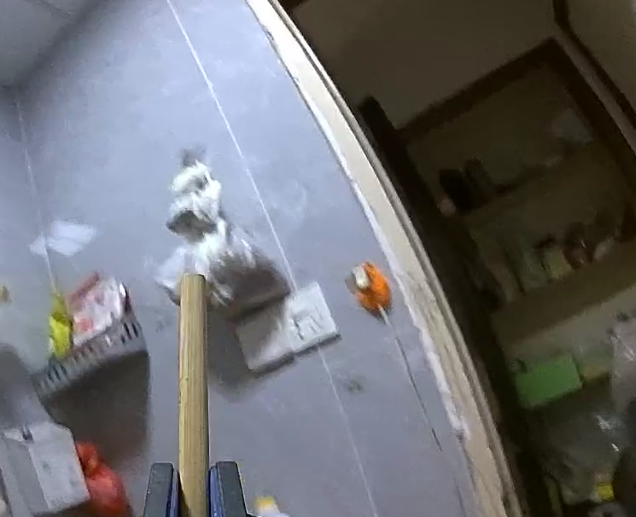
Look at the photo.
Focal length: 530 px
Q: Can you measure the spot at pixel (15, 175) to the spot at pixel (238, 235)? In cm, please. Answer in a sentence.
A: The direct distance between the spot at pixel (15, 175) and the spot at pixel (238, 235) works out to 76.3 cm.
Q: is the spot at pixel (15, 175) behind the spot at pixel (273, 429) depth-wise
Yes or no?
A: yes
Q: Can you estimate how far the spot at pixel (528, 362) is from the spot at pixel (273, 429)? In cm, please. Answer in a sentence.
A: distance from the spot at pixel (273, 429) to the spot at pixel (528, 362) is roughly 137.8 cm
